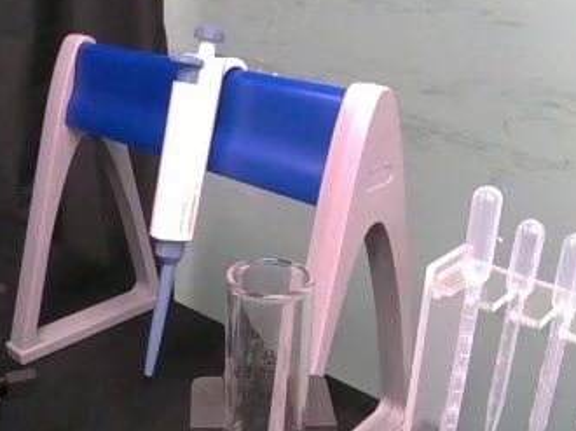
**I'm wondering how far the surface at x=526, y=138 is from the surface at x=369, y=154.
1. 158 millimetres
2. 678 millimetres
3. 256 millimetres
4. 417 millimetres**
4

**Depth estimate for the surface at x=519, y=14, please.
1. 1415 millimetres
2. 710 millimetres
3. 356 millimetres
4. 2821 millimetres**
2

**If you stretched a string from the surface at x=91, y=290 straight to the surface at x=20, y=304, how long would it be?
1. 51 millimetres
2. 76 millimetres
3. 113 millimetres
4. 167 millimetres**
3

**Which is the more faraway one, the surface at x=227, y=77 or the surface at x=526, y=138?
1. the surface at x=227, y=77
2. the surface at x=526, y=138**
2

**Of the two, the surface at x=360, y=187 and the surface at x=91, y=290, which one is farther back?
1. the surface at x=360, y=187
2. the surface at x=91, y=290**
2

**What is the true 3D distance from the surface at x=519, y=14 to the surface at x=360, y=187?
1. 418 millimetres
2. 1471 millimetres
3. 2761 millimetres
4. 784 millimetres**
1

